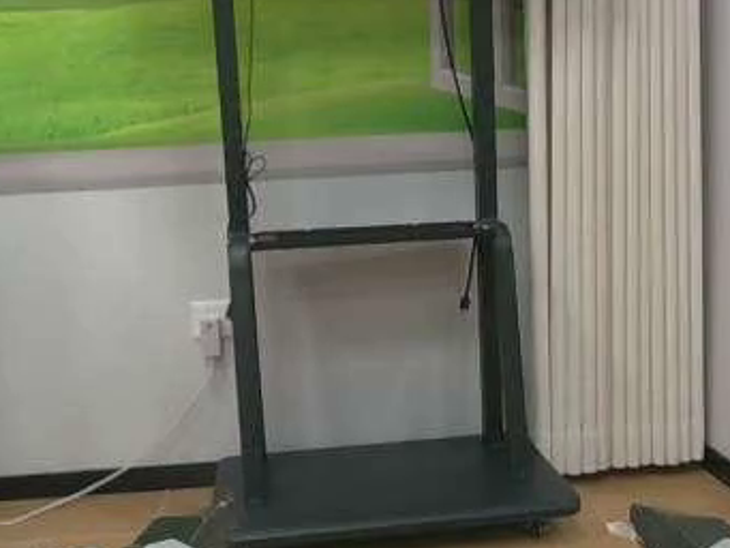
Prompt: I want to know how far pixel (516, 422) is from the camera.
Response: 1.63 m

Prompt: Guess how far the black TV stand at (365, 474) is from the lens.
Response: 1.73 m

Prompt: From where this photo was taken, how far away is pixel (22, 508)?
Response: 1.86 m

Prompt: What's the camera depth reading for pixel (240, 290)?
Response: 1.61 m

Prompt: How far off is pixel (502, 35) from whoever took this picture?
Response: 1.82 m

